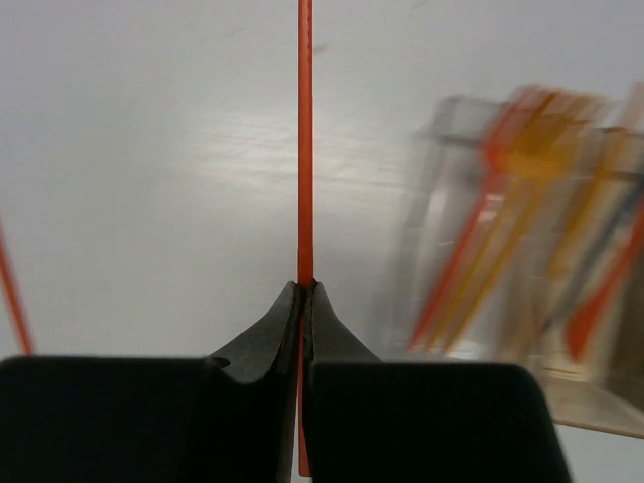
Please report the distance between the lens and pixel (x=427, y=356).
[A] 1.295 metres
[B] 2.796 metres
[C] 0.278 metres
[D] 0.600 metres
[C] 0.278 metres
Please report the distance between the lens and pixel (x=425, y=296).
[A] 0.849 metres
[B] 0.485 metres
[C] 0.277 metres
[C] 0.277 metres
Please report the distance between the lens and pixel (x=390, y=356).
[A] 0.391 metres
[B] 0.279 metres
[B] 0.279 metres
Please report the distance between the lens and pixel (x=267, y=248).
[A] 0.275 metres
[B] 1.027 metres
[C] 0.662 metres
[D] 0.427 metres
[A] 0.275 metres
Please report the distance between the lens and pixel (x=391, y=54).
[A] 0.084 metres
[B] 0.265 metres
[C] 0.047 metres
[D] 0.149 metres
[B] 0.265 metres
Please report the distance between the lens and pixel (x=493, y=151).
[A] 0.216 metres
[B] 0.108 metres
[A] 0.216 metres
